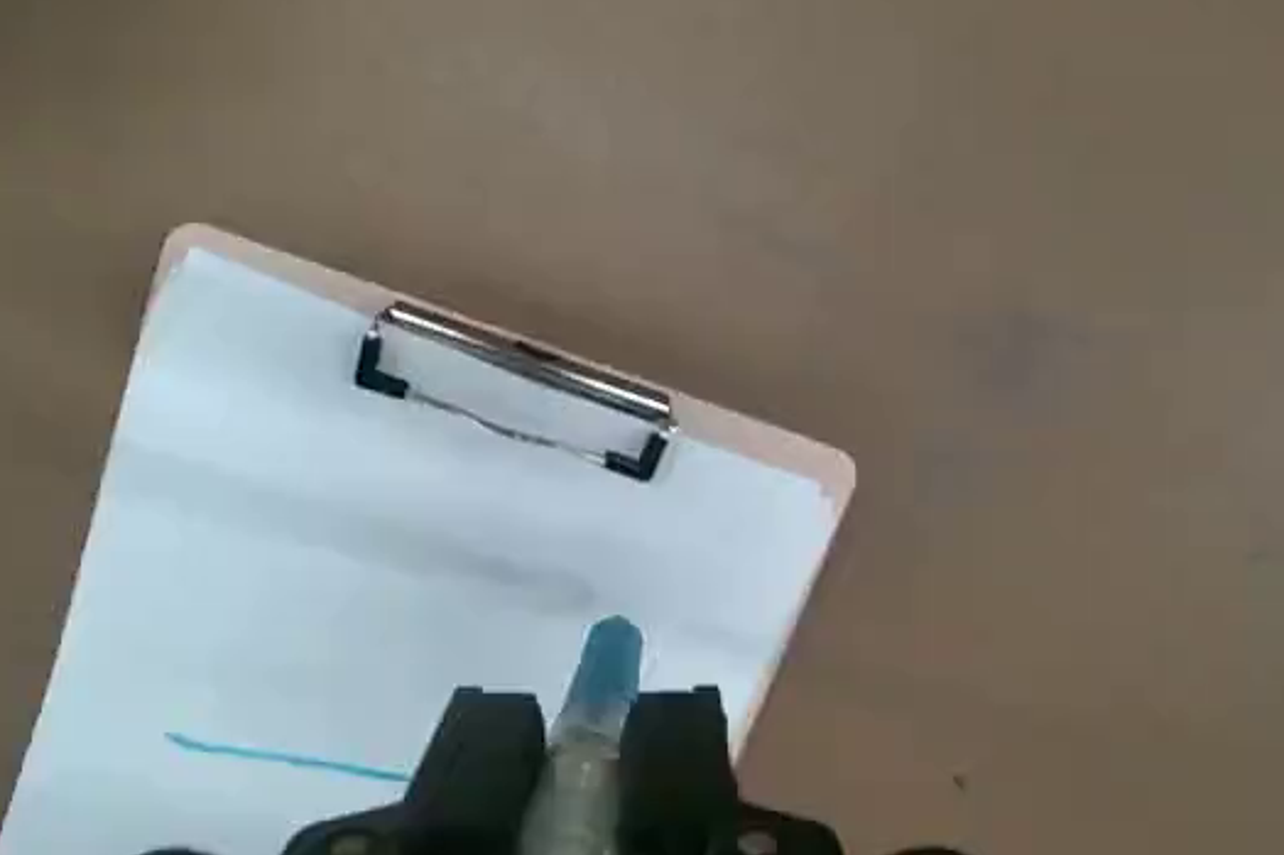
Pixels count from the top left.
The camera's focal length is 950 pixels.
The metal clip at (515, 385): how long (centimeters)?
Around 9.8 centimeters
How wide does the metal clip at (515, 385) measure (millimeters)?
Around 28 millimeters
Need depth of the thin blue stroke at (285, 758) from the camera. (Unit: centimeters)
Around 30.9 centimeters
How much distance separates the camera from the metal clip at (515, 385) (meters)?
Around 0.288 meters
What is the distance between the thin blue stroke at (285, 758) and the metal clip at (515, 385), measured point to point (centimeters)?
Around 14.6 centimeters
